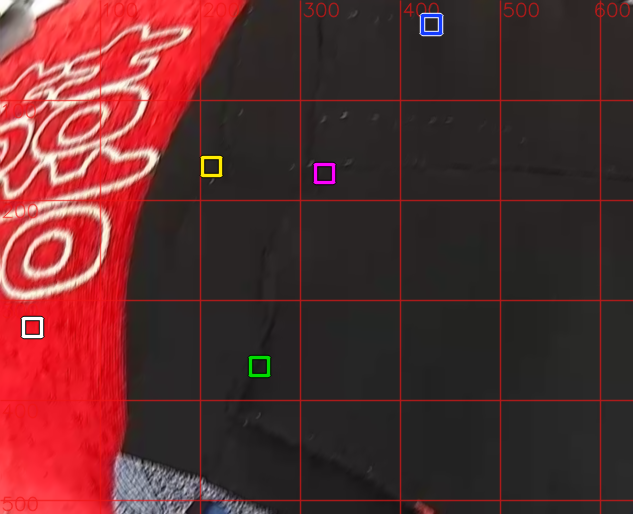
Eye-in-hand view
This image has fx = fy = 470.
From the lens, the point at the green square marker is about 0.192 m away.
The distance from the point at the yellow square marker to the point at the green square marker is 0.101 m.
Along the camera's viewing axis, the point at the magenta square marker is 0.211 m out.
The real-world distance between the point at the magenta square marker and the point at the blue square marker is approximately 0.106 m.
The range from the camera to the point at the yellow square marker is 0.228 m.
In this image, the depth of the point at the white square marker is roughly 0.229 m.
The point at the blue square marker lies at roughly 0.231 m from the camera.
